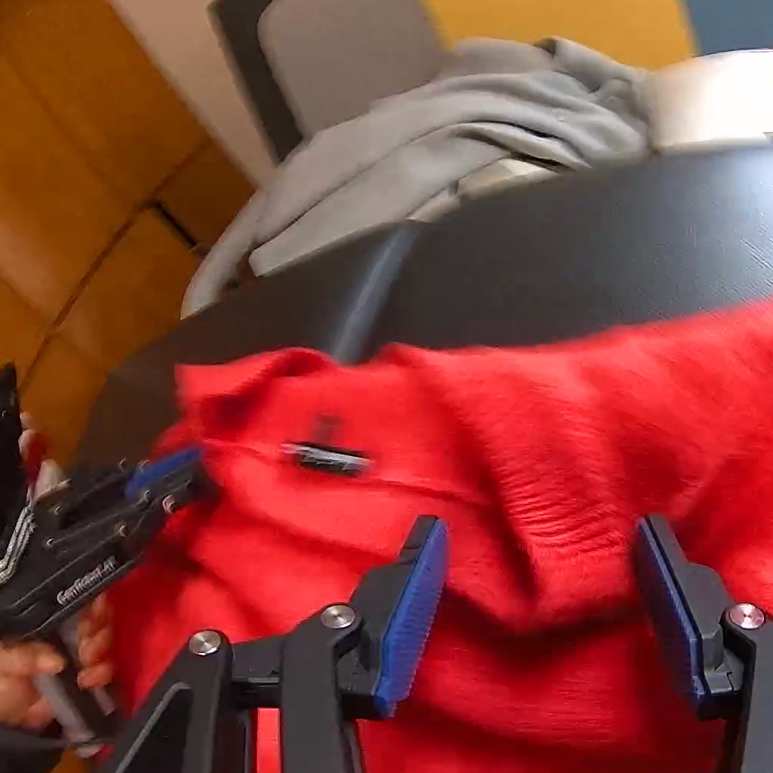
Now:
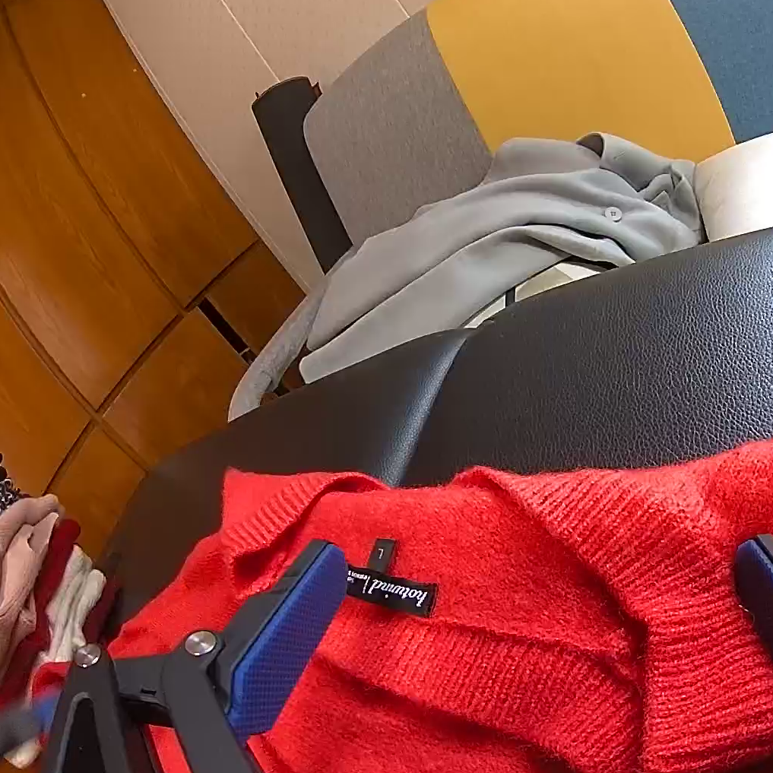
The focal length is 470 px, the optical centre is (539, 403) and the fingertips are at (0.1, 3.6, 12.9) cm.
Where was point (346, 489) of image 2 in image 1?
[297, 373]
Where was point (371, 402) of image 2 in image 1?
[322, 288]
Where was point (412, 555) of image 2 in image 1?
[349, 428]
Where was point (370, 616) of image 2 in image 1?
[311, 480]
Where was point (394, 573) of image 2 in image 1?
[336, 444]
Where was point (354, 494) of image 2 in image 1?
[305, 378]
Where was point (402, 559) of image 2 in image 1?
[342, 432]
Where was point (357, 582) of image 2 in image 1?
[303, 453]
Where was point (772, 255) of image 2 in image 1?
[710, 177]
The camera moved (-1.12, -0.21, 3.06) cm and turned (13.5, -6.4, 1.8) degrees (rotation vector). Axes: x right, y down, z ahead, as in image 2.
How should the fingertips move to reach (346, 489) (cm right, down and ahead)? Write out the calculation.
Match in image 1: (297, 373)
Lens distortion: too large to triangulate
Estimated depth: about 19.2 cm
Right of the camera: about -8.5 cm
Down from the camera: about 3.8 cm
From the fingertips = (right, down, depth) - fingertips = (-8.5, 3.8, 19.2) - (0.1, 3.6, 12.9) = (-8.6, 0.2, 6.3) cm
If I closed now, would that point be between the fingertips? no
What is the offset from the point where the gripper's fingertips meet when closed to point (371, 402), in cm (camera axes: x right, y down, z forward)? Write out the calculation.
Match in image 1: (322, 288)
Lens distortion: too large to triangulate
Estimated depth: about 31.2 cm
Right of the camera: about -11.7 cm
Down from the camera: about -0.1 cm
From the fingertips = (right, down, depth) - fingertips = (-11.7, -0.1, 31.2) - (0.1, 3.6, 12.9) = (-11.8, -3.7, 18.3) cm
If I closed now, would that point be between the fingertips? no
